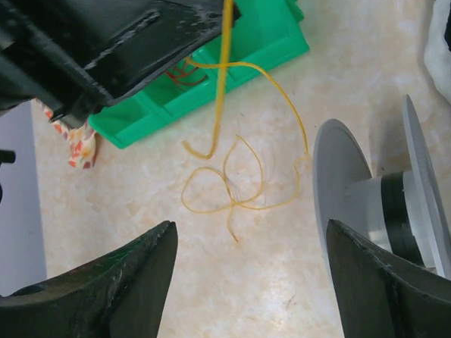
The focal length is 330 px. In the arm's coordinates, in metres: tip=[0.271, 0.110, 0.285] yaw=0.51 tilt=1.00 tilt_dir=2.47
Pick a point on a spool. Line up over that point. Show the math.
Spool: at (388, 206)
Going straight down, the gripper lands at: (312, 214)
Error right in the picture ≈ 0.039 m
Error up in the picture ≈ 0.004 m
Picture right, in the arm's axes = (cos(yaw), sin(yaw)) = (cos(0.51), sin(0.51)) = (0.873, 0.488)
Picture up, in the arm's axes = (-sin(yaw), cos(yaw)) = (-0.488, 0.873)
Move = error right × picture right + error up × picture up = 0.039 × (0.873, 0.488) + 0.004 × (-0.488, 0.873) = (0.032, 0.023) m
Goal = tip + move = (0.271, 0.110) + (0.032, 0.023) = (0.303, 0.133) m
Distance to move = √(0.032² + 0.023²) = 0.039 m
Lined up before moving (within 0.02 m)? 0.039 ≥ 0.02, so no
